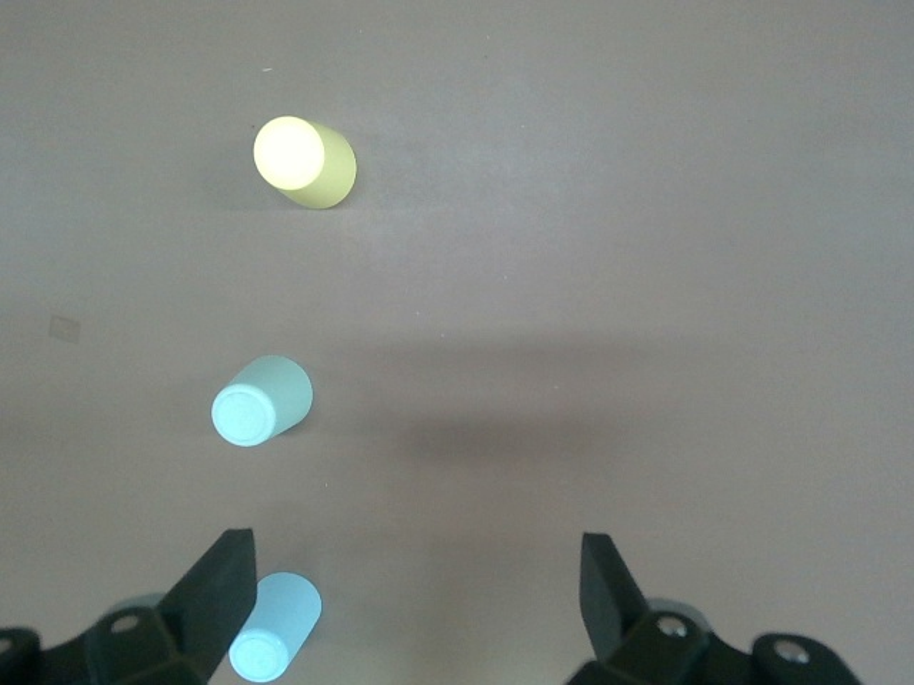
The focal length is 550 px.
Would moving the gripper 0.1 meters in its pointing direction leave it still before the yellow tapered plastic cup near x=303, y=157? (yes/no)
yes
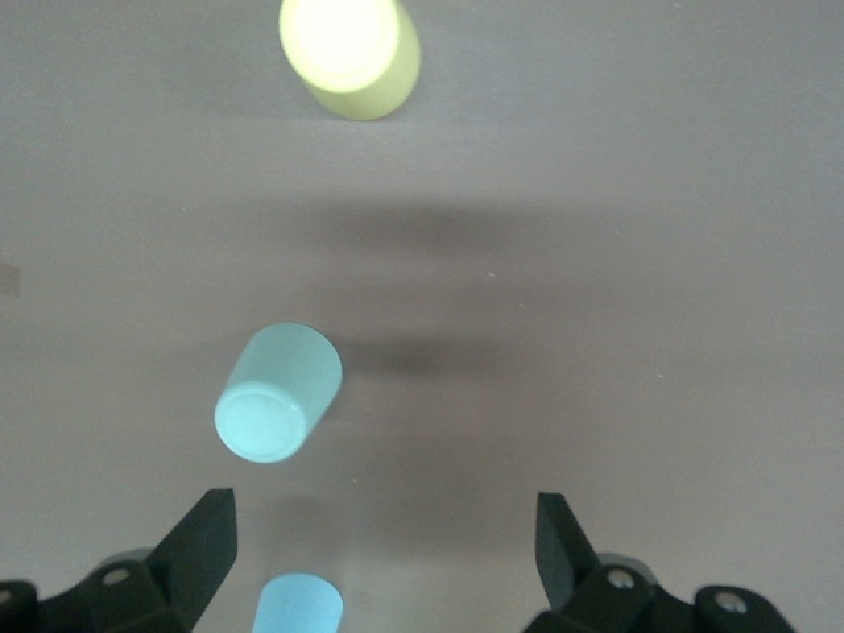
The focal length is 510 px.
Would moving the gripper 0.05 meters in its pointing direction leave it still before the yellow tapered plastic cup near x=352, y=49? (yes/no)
yes
